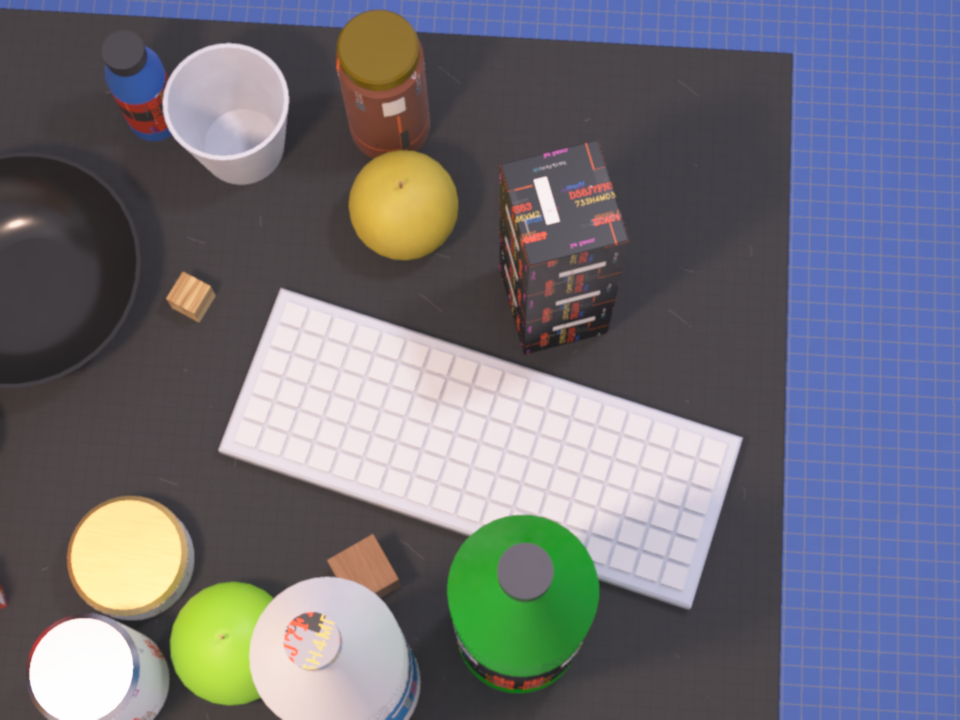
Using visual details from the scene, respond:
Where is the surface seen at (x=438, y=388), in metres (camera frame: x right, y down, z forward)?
(-0.030, 0.021, 1.229)

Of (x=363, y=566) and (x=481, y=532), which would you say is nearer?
(x=481, y=532)

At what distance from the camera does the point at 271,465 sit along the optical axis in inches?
48.01

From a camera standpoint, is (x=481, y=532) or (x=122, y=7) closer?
(x=481, y=532)

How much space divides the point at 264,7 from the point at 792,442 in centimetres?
94.5

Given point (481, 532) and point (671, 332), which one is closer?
point (481, 532)

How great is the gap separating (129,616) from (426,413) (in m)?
0.254

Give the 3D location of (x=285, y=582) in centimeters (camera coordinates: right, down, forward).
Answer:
(-14.0, 16.0, 121.1)

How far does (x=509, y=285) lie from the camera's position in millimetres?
1222

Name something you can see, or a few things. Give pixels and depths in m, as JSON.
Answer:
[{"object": "can", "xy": [130, 558], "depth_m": 1.181}]

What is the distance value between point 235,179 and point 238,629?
34.9cm

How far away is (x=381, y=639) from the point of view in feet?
3.117

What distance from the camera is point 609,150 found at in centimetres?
129.4

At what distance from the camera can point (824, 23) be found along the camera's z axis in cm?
234.8

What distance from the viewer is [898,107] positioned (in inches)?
91.12

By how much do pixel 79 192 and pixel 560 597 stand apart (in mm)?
539

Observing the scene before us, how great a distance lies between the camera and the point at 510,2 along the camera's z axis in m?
2.361

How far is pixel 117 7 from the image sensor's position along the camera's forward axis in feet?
7.758
